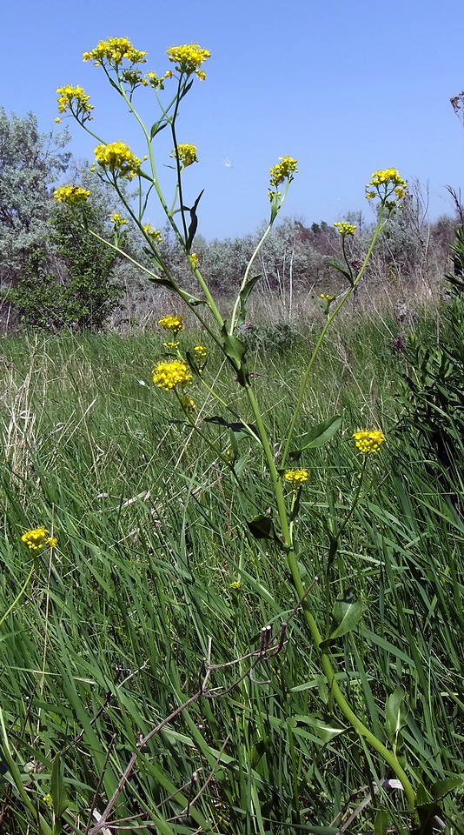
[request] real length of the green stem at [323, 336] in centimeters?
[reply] It measures roughly 23.9 cm.
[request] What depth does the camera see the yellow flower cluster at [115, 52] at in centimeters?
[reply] Roughly 82.6 cm from the viewpoint.
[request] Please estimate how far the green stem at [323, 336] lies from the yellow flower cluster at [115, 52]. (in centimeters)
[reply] That's roughly 31.4 cm.
